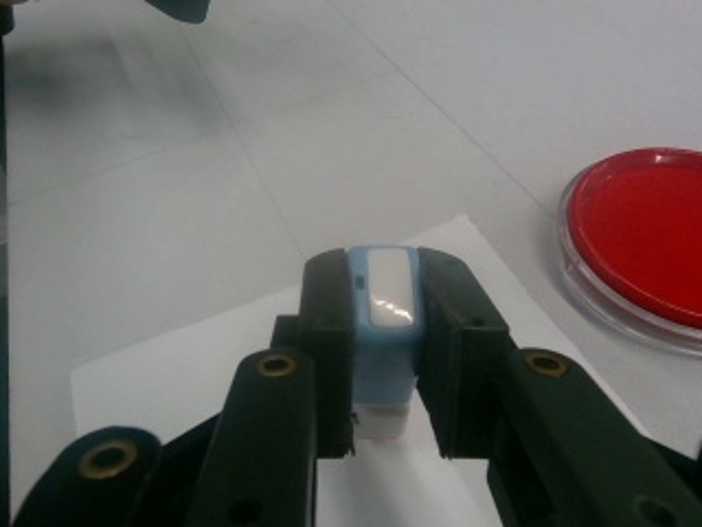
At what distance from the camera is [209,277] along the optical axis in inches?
6.96

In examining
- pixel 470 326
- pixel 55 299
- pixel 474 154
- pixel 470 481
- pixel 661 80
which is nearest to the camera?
pixel 470 326

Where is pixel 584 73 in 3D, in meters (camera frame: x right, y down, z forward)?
(0.115, -0.094, 0.237)

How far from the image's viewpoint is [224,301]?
6.68 inches

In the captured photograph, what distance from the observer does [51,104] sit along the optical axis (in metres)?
0.254

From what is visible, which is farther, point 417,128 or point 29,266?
point 417,128

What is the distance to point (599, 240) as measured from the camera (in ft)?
0.514

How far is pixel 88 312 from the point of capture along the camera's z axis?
6.71 inches

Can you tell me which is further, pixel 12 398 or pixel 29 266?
pixel 29 266

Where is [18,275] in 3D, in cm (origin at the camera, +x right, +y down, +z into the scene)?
(-13.1, 0.5, 18.3)

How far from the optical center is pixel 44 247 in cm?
19.2

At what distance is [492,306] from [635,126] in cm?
17.7

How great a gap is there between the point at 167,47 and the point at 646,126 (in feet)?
0.850

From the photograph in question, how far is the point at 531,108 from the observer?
8.77 inches

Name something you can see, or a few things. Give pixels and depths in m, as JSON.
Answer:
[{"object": "small blue plastic stamp", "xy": [385, 319], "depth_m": 0.088}]

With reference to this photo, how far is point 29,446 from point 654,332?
0.193 metres

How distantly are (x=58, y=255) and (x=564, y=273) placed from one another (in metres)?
0.193

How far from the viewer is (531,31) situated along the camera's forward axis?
0.863 ft
